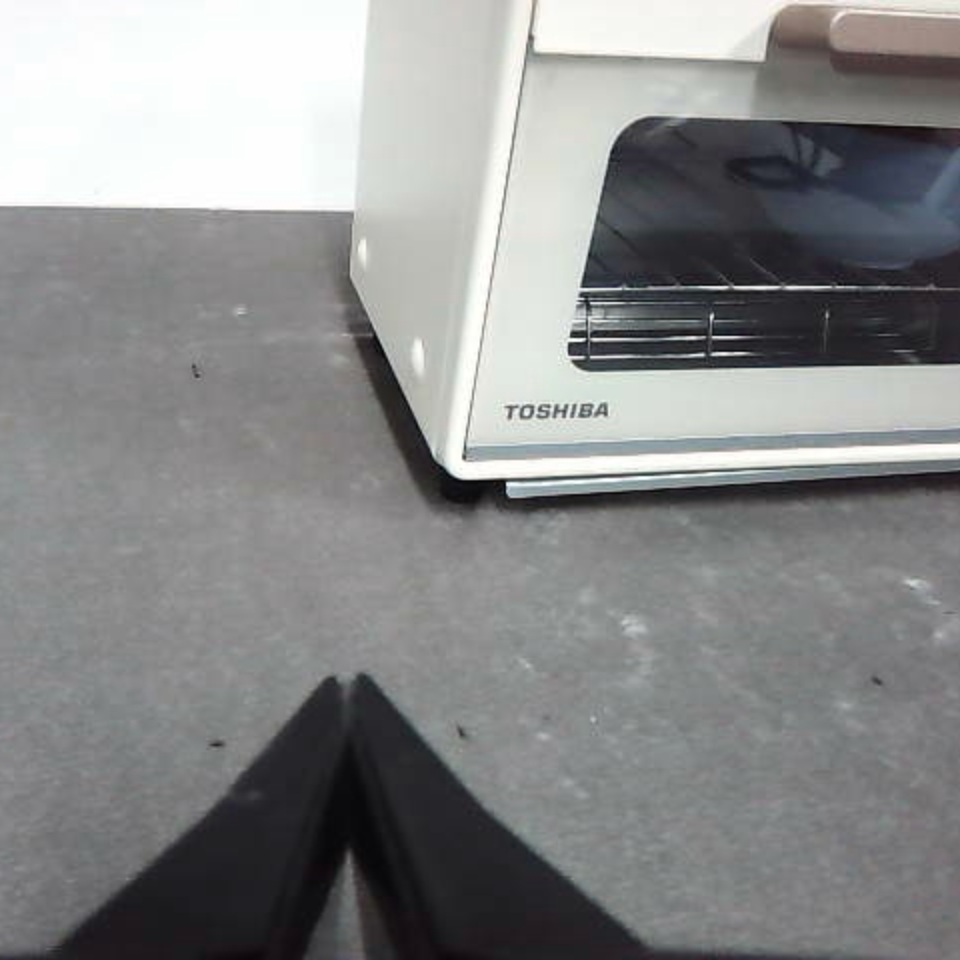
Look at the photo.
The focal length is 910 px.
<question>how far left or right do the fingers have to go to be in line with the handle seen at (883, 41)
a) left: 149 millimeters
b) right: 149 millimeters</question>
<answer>b) right: 149 millimeters</answer>
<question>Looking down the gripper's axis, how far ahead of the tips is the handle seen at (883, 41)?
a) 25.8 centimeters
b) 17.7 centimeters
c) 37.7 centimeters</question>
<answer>b) 17.7 centimeters</answer>
